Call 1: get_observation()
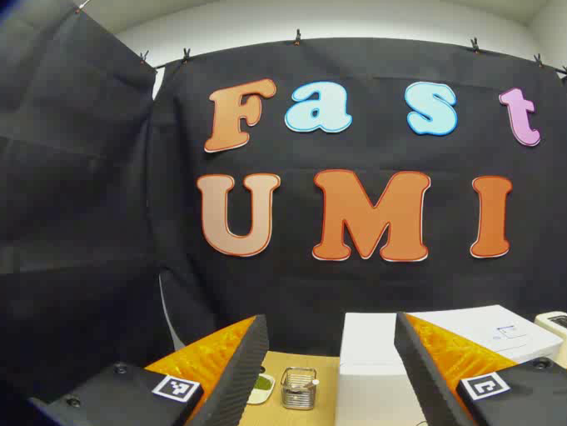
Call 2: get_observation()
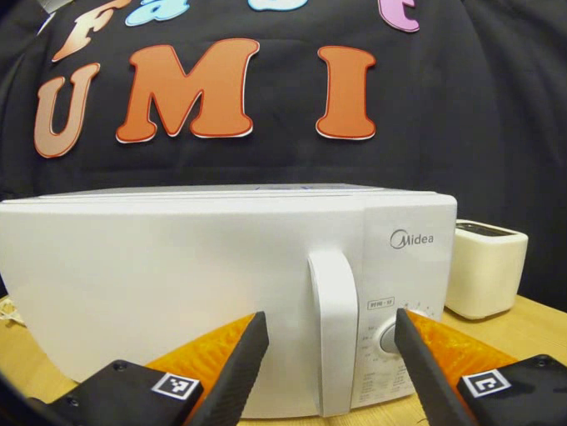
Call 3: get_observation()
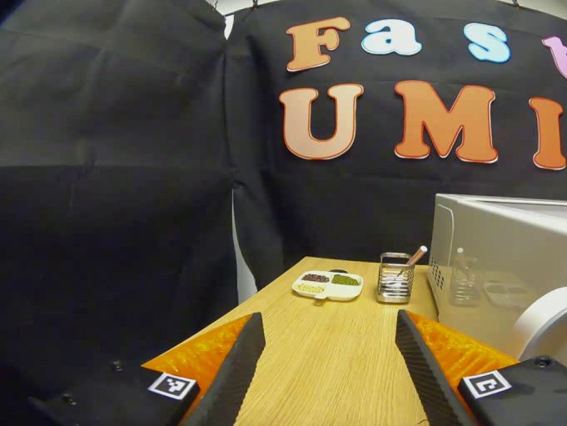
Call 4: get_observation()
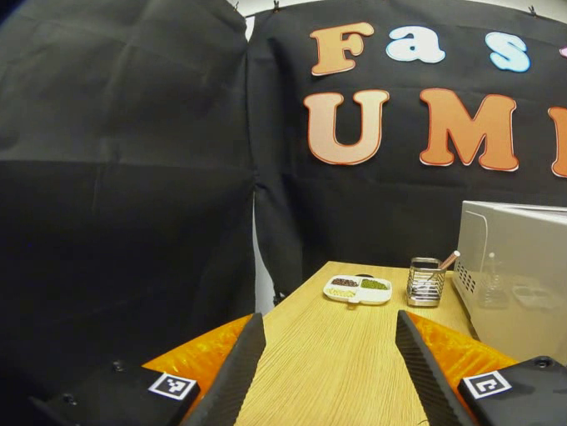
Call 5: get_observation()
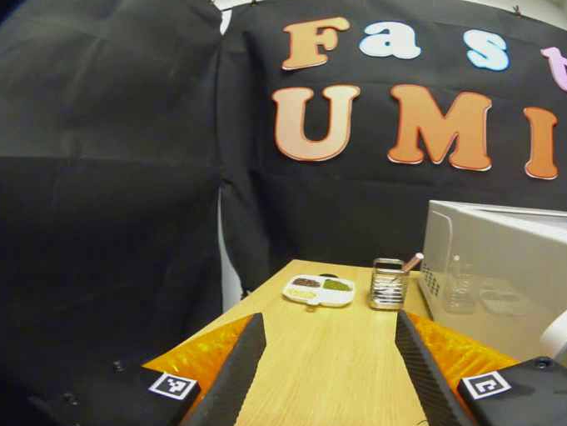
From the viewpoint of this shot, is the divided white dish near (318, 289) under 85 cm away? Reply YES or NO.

YES.

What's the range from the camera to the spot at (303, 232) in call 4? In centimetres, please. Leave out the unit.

110.2

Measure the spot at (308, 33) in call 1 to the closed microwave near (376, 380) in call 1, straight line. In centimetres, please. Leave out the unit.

144.6

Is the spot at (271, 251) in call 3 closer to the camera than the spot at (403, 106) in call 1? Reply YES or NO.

NO.

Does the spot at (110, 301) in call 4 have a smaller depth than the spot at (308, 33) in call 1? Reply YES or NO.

YES.

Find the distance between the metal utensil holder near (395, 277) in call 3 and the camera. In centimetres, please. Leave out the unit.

53.1

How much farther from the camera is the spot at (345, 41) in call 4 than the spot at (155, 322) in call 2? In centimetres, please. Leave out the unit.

73.8

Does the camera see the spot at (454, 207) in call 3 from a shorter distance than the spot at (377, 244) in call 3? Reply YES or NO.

YES.

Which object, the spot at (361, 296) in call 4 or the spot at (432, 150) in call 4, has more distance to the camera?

spot at (432, 150) in call 4

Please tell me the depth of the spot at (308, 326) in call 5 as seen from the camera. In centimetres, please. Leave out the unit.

43.9

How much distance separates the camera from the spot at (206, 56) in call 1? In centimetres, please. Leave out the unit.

106.6

